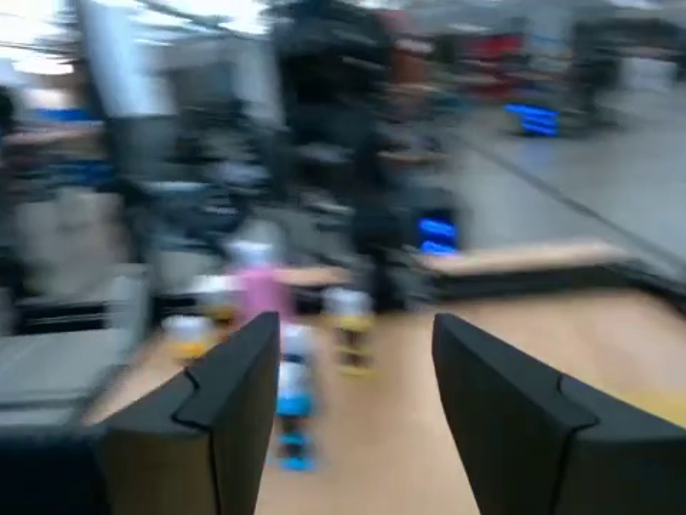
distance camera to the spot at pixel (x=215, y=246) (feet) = 2.2
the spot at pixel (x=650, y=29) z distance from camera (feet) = 17.3
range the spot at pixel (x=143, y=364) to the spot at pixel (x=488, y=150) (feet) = 18.7
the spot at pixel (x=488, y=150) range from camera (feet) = 18.9
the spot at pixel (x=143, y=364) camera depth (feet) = 2.1
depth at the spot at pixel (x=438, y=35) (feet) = 17.5
